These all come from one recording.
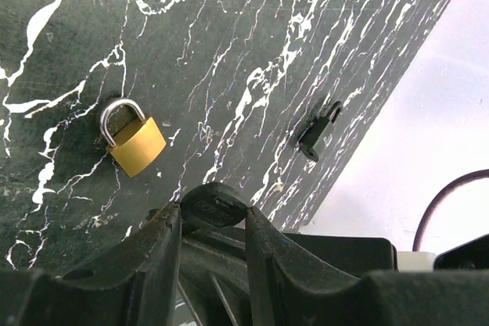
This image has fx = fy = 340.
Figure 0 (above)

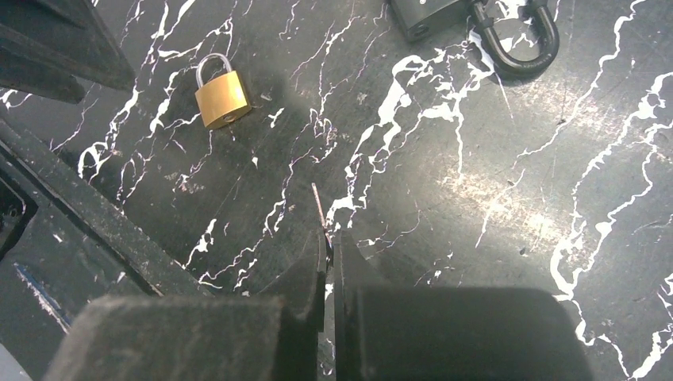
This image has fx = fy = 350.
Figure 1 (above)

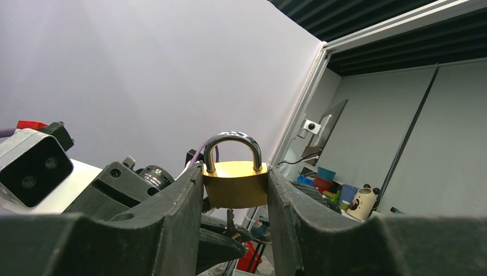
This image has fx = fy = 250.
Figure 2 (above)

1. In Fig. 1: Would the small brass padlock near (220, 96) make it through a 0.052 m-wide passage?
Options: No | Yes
Yes
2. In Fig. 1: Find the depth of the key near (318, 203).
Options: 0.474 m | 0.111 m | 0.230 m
0.230 m
